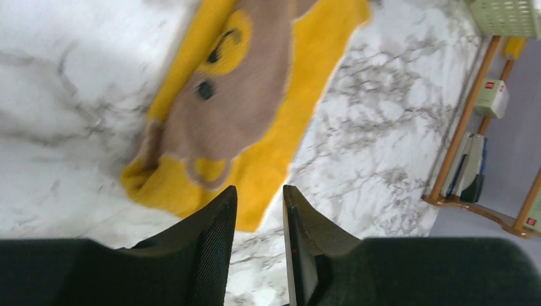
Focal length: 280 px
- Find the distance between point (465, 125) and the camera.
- roughly 538 mm
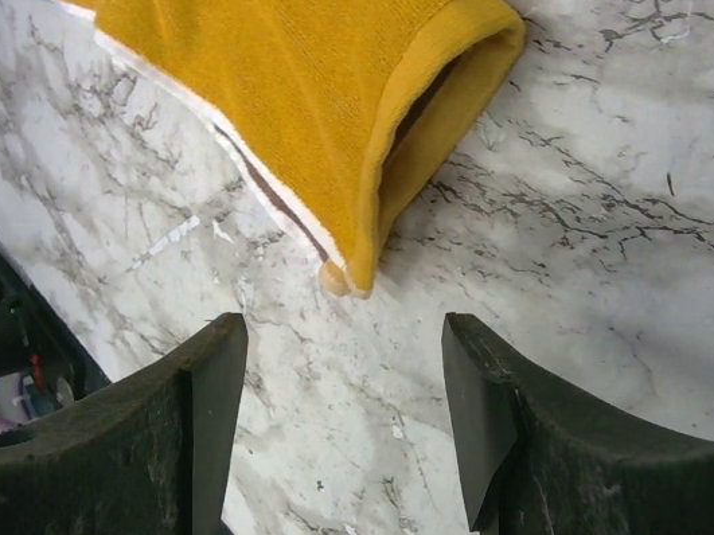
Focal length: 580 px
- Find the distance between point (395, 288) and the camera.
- roughly 217 mm
